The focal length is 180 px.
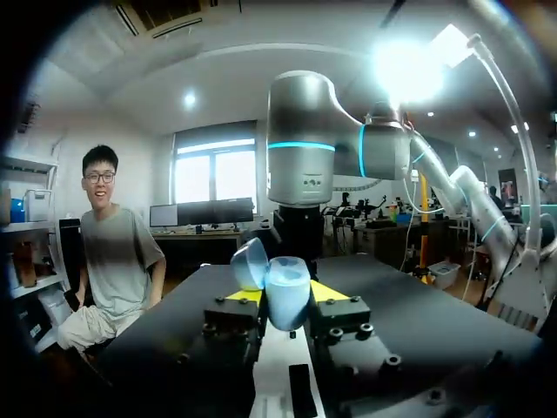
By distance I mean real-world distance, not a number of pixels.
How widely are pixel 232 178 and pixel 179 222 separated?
1090 millimetres

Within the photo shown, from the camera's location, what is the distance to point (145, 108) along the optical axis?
1.694 meters

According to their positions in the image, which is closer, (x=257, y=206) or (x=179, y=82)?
(x=179, y=82)

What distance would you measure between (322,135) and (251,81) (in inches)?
88.32

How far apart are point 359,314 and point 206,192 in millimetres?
3050

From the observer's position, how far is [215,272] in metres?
0.603

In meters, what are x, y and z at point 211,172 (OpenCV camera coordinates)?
(-1.226, -0.659, 2.788)

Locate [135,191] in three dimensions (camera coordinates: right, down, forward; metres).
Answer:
(-2.283, -0.329, 2.054)

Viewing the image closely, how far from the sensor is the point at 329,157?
22.4 cm

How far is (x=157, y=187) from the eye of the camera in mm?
2611

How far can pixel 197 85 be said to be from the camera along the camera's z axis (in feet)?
5.409

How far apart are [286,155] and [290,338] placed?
0.869 feet

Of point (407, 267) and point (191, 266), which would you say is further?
point (191, 266)

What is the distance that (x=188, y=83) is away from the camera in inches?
60.99

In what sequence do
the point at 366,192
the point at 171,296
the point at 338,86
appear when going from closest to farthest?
the point at 171,296, the point at 338,86, the point at 366,192

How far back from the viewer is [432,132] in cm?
238.2

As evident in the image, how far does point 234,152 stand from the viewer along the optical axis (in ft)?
9.222

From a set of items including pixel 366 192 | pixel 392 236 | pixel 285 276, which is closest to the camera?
pixel 285 276

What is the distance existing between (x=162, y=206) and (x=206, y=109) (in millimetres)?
1608

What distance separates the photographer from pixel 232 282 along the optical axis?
50.8 centimetres

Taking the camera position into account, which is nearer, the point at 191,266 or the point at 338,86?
the point at 338,86

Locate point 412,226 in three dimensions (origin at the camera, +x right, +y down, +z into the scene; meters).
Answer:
(1.247, 0.137, 1.494)

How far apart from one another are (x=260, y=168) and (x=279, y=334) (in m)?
2.709
